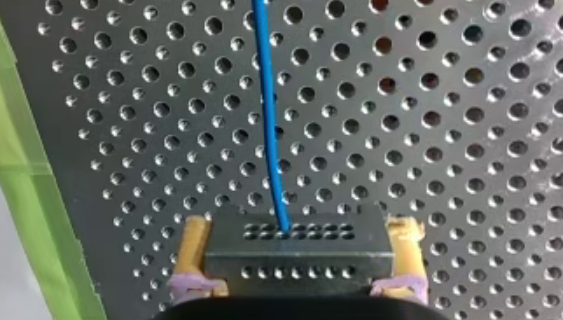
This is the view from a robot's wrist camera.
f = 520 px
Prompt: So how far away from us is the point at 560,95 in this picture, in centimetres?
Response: From the viewpoint of this photo, the point at 560,95 is 24.4 centimetres away.

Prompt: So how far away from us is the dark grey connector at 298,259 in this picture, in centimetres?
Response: From the viewpoint of this photo, the dark grey connector at 298,259 is 11.1 centimetres away.

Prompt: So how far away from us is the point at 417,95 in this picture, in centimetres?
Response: From the viewpoint of this photo, the point at 417,95 is 25.6 centimetres away.

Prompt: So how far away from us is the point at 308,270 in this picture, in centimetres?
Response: From the viewpoint of this photo, the point at 308,270 is 11.2 centimetres away.

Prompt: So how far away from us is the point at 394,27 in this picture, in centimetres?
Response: From the viewpoint of this photo, the point at 394,27 is 24.2 centimetres away.

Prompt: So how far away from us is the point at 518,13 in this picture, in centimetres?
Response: From the viewpoint of this photo, the point at 518,13 is 23.0 centimetres away.

